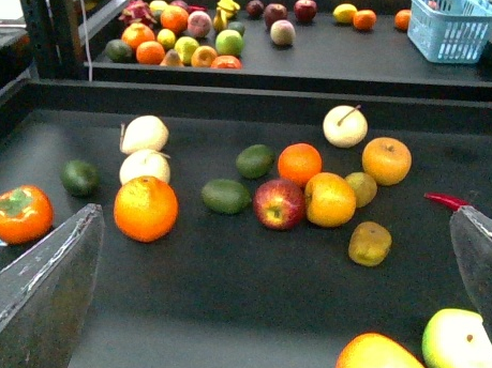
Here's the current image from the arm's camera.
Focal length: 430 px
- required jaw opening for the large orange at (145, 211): 0.10 metres
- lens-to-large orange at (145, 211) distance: 0.63 metres
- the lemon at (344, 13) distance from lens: 1.77 metres
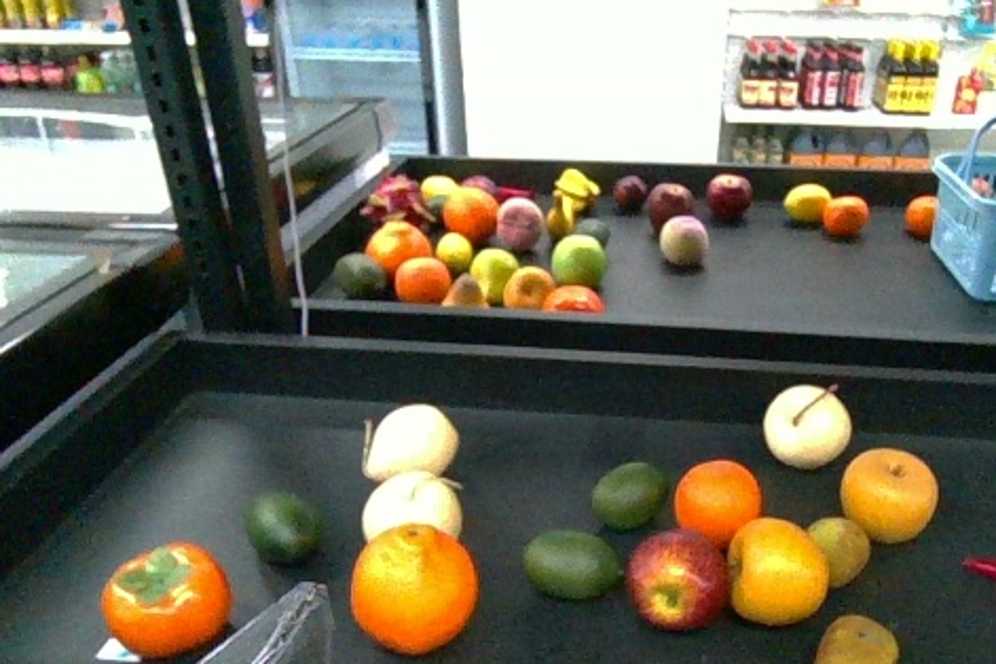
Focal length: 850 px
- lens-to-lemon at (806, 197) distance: 1.78 metres
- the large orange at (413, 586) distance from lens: 0.63 metres
